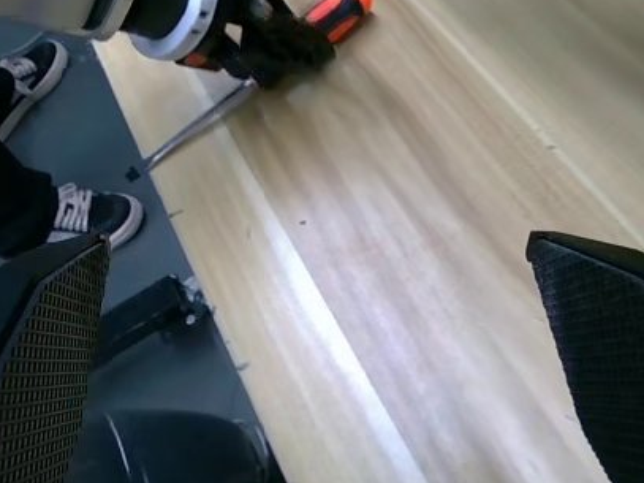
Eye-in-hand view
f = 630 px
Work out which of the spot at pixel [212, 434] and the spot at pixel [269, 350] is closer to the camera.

spot at pixel [269, 350]

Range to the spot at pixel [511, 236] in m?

0.309

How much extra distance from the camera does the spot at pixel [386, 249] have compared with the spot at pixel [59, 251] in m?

0.234

